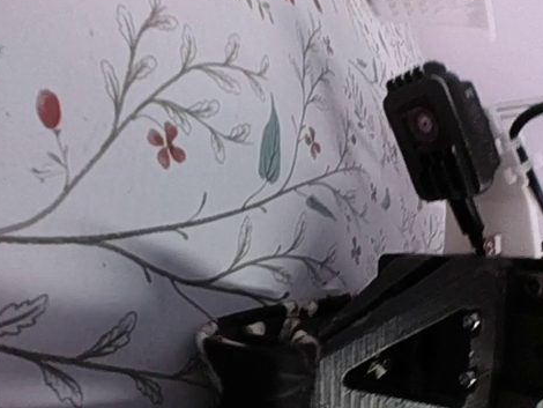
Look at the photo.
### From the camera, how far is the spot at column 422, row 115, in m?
Maybe 0.141 m.

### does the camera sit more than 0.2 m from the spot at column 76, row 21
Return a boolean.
false

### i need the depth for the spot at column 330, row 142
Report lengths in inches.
The depth is 7.4 in.

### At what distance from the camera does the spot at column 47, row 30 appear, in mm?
Around 68 mm.

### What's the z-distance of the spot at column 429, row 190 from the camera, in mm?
Close to 151 mm.

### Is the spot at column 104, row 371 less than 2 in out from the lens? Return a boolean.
false

